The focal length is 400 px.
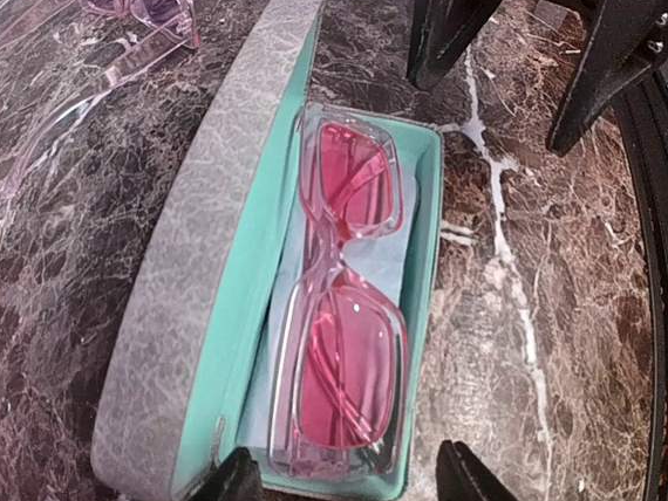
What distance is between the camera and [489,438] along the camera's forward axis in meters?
0.138

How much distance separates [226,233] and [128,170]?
0.137 m

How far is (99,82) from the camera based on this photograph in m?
0.206

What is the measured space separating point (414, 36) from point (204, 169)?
10.6 cm

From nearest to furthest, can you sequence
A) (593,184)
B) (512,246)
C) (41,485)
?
(41,485), (512,246), (593,184)

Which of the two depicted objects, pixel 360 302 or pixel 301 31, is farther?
pixel 360 302

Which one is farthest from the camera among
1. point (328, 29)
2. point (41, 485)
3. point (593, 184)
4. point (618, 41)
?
point (328, 29)

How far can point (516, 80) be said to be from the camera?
0.229 m

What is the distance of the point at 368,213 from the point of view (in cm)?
15.5

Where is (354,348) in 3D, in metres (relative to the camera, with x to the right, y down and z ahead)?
(0.007, 0.032, 0.129)

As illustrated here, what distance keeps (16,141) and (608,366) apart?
34.4 centimetres

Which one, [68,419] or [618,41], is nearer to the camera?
[618,41]

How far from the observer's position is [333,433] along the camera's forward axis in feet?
0.385

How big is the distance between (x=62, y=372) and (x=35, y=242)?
68 millimetres

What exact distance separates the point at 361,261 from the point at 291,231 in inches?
1.35

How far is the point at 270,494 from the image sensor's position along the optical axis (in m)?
0.125

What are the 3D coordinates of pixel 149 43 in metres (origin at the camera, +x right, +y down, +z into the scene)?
(-0.123, -0.137, 0.224)

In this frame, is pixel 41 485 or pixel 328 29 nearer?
pixel 41 485

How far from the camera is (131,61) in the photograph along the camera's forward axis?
0.215 metres

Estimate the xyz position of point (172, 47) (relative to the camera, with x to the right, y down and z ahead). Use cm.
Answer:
(-10.4, -13.0, 22.2)

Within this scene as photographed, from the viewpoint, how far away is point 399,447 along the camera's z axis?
0.123 meters

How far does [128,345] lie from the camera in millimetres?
64
